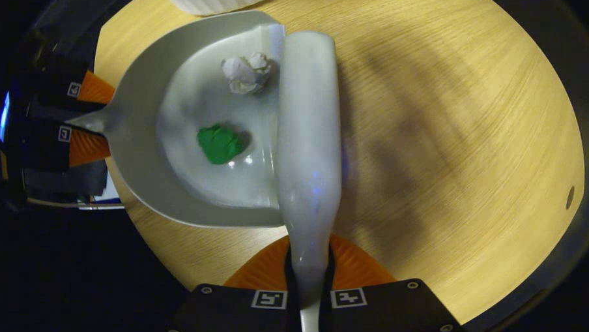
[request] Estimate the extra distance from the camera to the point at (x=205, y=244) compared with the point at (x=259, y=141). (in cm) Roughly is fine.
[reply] 3
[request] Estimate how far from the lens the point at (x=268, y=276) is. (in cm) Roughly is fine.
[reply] 9
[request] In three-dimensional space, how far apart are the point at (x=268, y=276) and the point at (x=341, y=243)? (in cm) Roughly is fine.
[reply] 5
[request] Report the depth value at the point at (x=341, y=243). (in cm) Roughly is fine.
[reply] 12
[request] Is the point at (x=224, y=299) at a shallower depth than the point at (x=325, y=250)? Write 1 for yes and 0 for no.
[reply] 1
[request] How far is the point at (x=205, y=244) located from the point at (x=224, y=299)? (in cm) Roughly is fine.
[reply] 17
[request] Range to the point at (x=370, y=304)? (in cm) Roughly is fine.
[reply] 6
